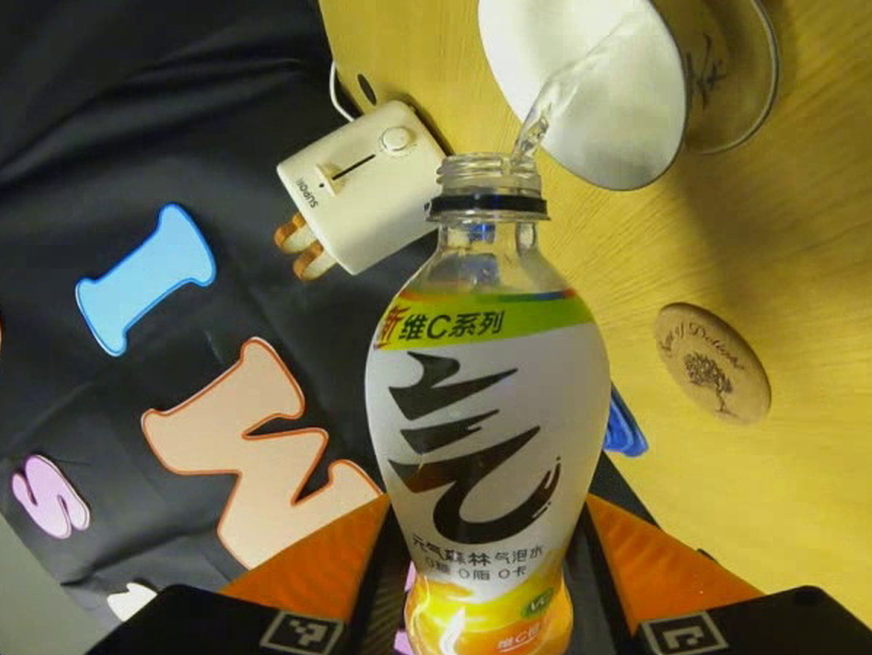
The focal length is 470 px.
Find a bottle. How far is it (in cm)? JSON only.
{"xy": [489, 359], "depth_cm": 8.9}
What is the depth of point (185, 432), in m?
0.617
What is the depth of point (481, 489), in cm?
9.0
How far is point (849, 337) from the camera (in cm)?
17.0
